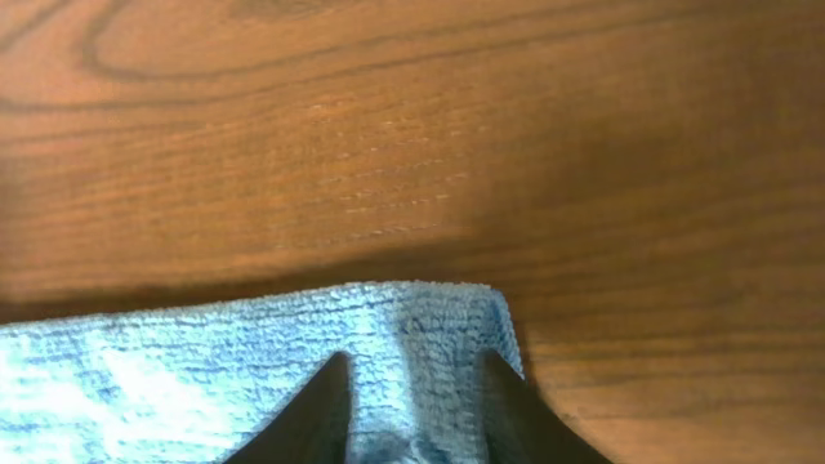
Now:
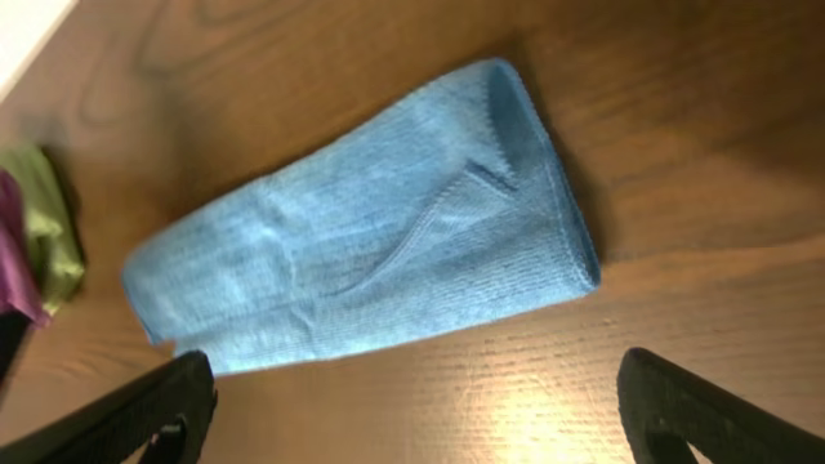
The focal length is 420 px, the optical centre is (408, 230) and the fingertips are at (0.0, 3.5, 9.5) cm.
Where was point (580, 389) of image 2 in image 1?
out of view
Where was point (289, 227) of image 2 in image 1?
[122, 408]
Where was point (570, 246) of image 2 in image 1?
out of view
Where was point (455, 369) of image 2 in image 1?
out of view
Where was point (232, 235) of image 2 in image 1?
[25, 389]
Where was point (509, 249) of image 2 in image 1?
out of view
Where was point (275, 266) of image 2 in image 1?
[81, 454]
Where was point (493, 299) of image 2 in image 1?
out of view
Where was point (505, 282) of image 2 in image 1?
out of view
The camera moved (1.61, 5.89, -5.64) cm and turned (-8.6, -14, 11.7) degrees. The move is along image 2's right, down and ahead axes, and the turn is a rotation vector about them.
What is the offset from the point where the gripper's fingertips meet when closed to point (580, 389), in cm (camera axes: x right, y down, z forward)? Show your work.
Match in image 1: out of view, so can't triangulate
Depth by eye: about 18.3 cm
Right of the camera = (x - centre x) * depth / focal length = (580 - 408) * 18.3 / 420 = 7.5 cm
Down from the camera = (y - centre y) * depth / focal length = (389 - 230) * 18.3 / 420 = 6.9 cm
Offset = (right, down, depth) - fingertips = (7.5, 6.9, 18.3) - (0.0, 3.5, 9.5) = (7.5, 3.4, 8.8) cm
Between the fingers? no
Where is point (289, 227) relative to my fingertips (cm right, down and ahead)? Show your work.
Match in image 1: (122, 408)
Lens distortion: small
Without the rotation = (122, 408) rotated by (8.6, 14, -11.7) degrees = (291, 359)
Shift in y = 359 - 227 = 132 px
Pixels from centre = 359 - 230 = 129 px
Depth = (focal length * move down - pixels from centre * move ahead) / shift = (420 * 5.89 - 129 * (-5.64)) / 132 = (2473.8 - (-727.56)) / 132 = 3201.36 / 132 = 24.3 cm
Right of the camera = (x - centre x) * depth / focal length = (289 - 408) * 24.3 / 420 = -6.9 cm
Down from the camera = (y - centre y) * depth / focal length = (227 - 230) * 24.3 / 420 = -0.2 cm
Offset = (right, down, depth) - fingertips = (-6.9, -0.2, 24.3) - (0.0, 3.5, 9.5) = (-6.9, -3.7, 14.8) cm
Between the fingers? no
